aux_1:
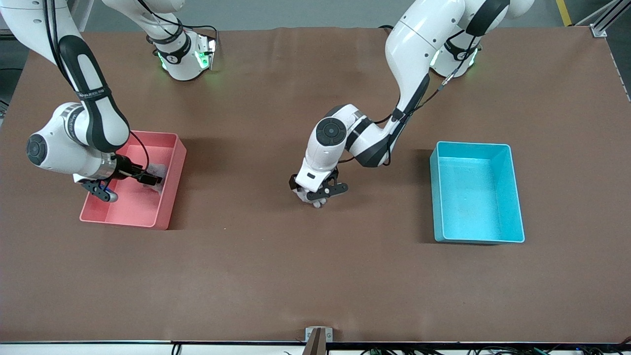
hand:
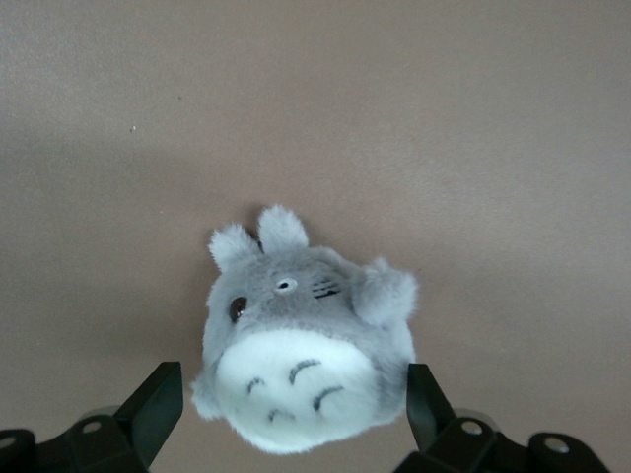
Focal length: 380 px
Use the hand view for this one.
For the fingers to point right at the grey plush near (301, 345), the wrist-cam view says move up.
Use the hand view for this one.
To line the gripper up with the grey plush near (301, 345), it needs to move 0.5 centimeters to the right.
